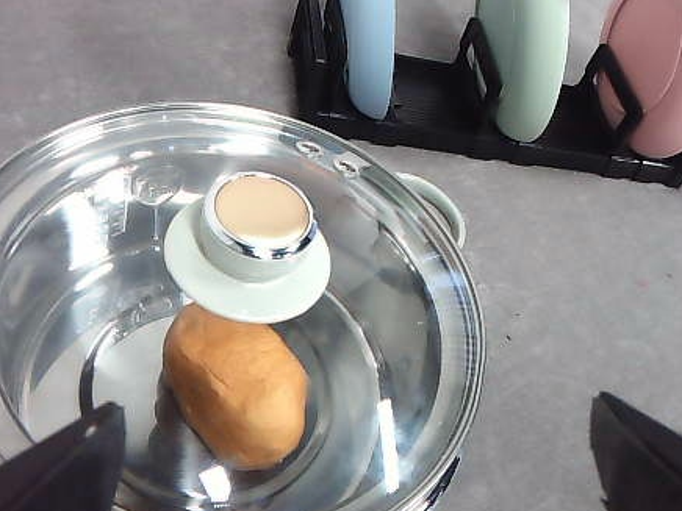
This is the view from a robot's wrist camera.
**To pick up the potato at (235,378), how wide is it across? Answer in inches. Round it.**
4 in wide.

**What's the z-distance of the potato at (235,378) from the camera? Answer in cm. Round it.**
That's 34 cm.

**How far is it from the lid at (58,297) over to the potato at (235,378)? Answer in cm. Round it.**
roughly 11 cm

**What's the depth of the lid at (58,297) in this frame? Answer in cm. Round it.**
That's 37 cm.

